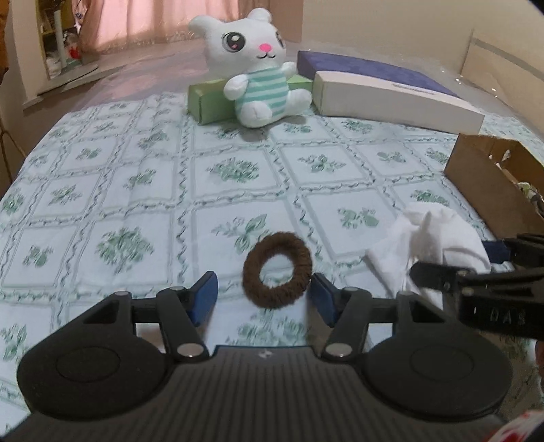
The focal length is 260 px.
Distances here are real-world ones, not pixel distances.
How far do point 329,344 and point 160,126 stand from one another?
0.354m

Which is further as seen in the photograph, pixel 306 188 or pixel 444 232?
pixel 306 188

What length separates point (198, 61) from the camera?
0.643m

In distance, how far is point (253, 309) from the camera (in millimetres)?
152

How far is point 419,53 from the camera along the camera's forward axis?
1.059 metres

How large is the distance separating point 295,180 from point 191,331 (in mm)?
199

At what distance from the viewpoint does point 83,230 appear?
18.6 cm

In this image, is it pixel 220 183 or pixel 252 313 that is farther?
pixel 220 183

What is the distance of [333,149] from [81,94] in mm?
1220

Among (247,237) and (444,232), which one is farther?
(247,237)

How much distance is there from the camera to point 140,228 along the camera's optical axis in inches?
7.58

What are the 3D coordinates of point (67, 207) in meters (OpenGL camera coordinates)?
(-0.204, 0.009, -0.204)

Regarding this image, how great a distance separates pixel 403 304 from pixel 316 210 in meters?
0.144

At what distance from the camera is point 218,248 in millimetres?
185

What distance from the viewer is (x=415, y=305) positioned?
0.078 m

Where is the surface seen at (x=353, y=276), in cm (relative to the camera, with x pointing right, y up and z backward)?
(6.3, -4.4, -17.1)

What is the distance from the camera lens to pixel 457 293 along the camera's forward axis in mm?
101

